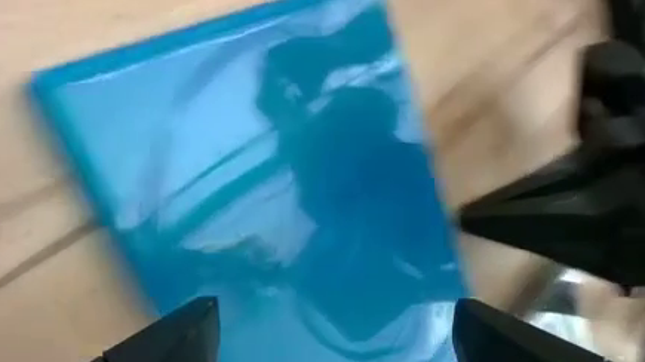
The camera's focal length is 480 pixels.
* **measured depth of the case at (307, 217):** 0.18 m
